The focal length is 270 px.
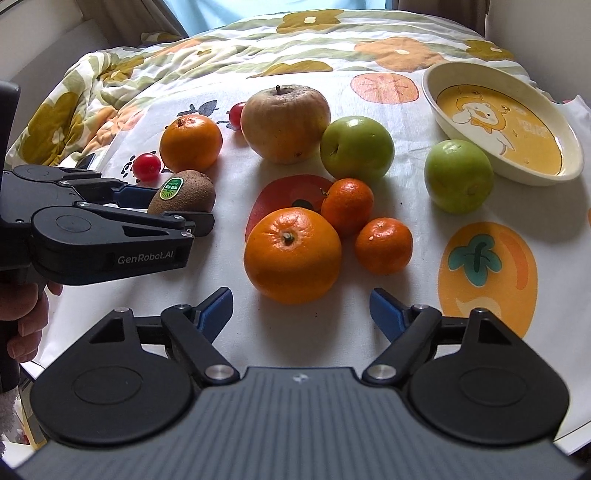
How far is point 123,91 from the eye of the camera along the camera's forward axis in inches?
31.15

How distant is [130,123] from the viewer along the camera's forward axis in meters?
0.323

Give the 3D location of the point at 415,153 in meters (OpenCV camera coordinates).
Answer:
(0.103, -0.065, 0.222)

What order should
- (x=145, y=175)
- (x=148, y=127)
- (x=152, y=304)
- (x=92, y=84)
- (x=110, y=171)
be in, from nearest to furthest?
(x=152, y=304) < (x=145, y=175) < (x=110, y=171) < (x=148, y=127) < (x=92, y=84)

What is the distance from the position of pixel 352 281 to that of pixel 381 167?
0.263 feet

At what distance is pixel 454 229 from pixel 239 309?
6.37 inches

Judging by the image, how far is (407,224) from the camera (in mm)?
188

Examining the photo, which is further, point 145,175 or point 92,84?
point 92,84

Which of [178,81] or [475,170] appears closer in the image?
[475,170]

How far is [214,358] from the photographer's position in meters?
0.063

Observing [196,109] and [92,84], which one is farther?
[92,84]

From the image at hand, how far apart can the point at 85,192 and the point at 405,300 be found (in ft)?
0.736

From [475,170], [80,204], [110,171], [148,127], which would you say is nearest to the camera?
[80,204]

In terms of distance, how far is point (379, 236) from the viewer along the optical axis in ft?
0.504

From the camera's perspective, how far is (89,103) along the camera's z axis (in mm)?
710

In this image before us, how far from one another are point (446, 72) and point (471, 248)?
0.217 m

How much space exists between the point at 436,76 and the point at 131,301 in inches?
14.56

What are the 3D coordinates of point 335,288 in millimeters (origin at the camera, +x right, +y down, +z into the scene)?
(23, 39, 171)

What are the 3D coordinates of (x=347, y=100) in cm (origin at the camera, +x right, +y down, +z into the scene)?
(5.3, -13.8, 27.5)

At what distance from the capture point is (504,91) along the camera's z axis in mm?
246

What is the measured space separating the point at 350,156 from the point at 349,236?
2.12 inches

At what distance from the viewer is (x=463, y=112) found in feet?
0.776

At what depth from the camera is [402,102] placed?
0.263m
